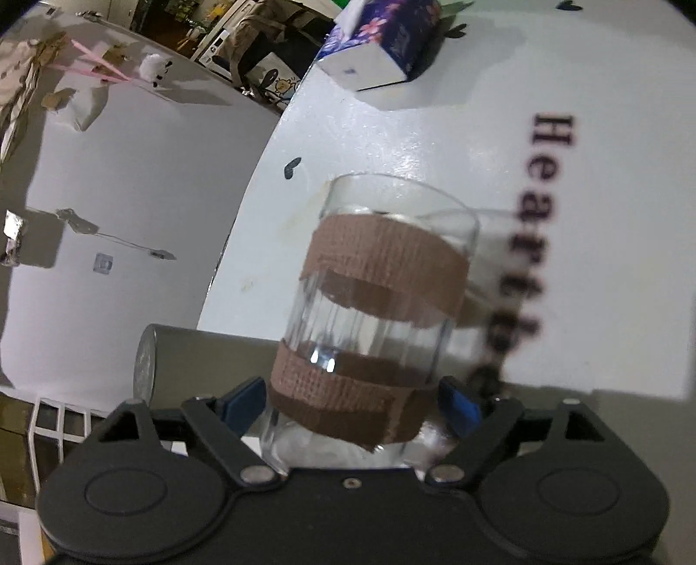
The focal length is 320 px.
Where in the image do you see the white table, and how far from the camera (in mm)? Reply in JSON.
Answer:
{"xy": [392, 139], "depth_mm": 232}

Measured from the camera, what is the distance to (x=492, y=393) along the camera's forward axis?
0.14 meters

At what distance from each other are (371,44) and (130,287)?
2.993 feet

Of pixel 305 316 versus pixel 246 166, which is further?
pixel 246 166

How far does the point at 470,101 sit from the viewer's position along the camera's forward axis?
18.9 cm

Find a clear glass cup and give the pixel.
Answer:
[374,322]

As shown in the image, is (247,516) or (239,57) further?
(239,57)

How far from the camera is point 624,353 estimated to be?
0.338 ft

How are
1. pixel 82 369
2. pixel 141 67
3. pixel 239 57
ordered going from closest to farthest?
1. pixel 141 67
2. pixel 82 369
3. pixel 239 57

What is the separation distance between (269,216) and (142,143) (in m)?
0.73

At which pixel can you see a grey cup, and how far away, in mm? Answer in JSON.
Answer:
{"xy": [209, 361], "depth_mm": 173}

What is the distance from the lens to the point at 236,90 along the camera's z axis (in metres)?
0.84

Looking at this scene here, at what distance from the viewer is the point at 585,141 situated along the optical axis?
13.0cm

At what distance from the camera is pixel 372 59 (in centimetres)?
22.1

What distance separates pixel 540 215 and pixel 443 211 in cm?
6.7

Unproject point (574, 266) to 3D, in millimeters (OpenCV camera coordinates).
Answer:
(105, -17, 128)

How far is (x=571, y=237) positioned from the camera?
0.13 m

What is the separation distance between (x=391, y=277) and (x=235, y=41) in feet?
3.68

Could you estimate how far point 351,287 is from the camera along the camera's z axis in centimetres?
11.9

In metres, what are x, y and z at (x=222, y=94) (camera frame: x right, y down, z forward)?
(-0.419, -0.660, 0.808)
